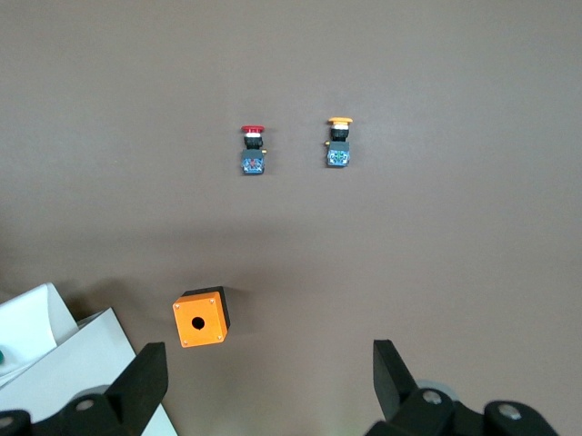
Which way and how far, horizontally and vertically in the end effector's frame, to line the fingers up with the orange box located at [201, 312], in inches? Move the gripper 5.4 inches to the left and 5.6 inches down.
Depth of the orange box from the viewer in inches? 22.8 inches from the camera.
